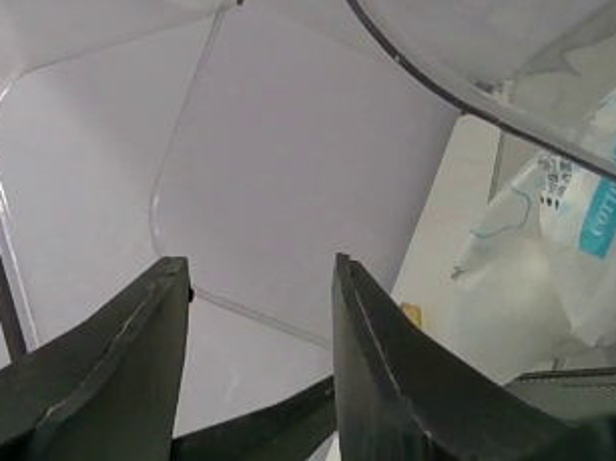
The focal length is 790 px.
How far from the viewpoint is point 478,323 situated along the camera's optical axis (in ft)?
1.118

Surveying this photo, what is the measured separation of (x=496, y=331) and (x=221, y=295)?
26.54 inches

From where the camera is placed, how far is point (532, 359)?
324mm

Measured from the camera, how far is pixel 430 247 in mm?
937

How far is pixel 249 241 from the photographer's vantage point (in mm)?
988

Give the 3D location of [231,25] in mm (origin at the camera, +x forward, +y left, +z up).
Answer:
(980, 97, 260)

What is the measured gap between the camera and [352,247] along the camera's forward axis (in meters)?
1.016

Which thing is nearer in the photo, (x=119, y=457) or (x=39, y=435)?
(x=39, y=435)

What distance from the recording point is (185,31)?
967 mm

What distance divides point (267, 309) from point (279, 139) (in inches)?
8.48

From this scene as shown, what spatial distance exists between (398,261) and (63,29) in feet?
1.677

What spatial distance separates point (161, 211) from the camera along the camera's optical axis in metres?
0.964

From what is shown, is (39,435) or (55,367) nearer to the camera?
(39,435)

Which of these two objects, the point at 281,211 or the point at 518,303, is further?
the point at 281,211

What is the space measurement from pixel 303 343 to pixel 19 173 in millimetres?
406

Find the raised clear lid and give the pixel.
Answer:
(253, 135)

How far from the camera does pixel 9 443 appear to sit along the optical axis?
0.208 feet

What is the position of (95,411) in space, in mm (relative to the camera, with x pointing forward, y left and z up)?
(82, 22, -19)
